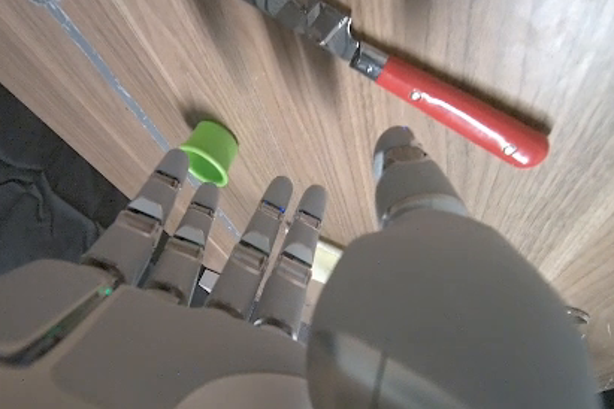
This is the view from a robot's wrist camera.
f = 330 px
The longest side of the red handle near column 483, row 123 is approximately 88 millimeters.
